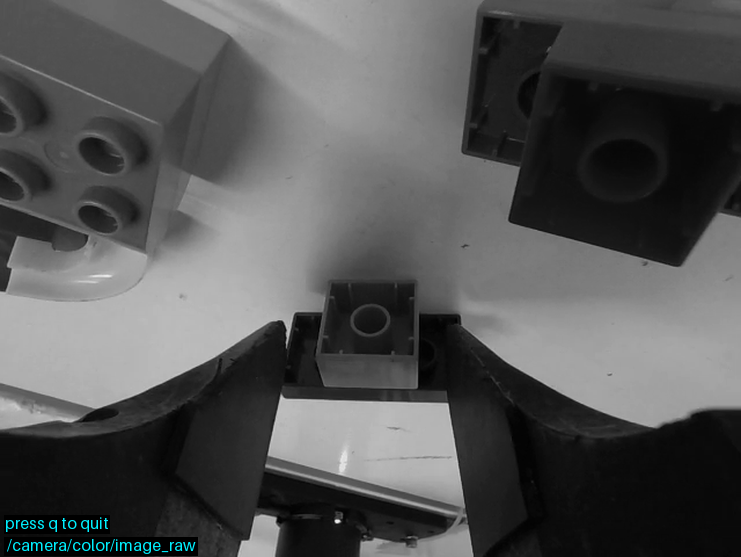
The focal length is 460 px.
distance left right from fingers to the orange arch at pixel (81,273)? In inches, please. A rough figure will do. 3 left
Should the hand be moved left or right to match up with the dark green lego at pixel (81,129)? left
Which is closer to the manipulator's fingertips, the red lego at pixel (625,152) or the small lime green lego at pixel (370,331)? small lime green lego
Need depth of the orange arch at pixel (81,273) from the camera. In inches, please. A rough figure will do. 5
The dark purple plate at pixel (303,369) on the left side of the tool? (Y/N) Y
